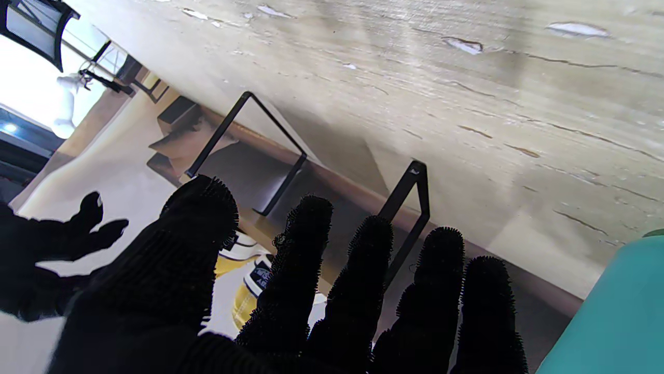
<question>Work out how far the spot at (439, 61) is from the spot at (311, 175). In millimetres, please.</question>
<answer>459</answer>
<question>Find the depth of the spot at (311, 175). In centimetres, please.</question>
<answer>60.1</answer>
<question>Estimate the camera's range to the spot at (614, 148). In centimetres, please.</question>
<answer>13.3</answer>
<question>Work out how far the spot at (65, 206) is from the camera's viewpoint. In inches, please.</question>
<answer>28.7</answer>
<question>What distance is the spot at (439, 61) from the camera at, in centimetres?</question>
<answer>15.1</answer>
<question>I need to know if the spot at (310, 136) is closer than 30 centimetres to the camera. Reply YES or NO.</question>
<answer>NO</answer>
